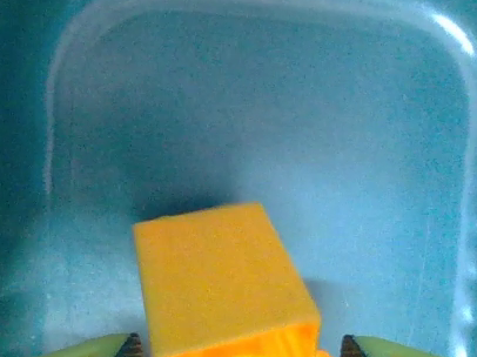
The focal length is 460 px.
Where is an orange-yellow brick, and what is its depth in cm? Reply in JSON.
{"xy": [224, 315], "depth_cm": 8.3}
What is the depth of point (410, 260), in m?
0.15
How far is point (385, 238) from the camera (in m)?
0.14
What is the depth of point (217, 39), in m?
0.12
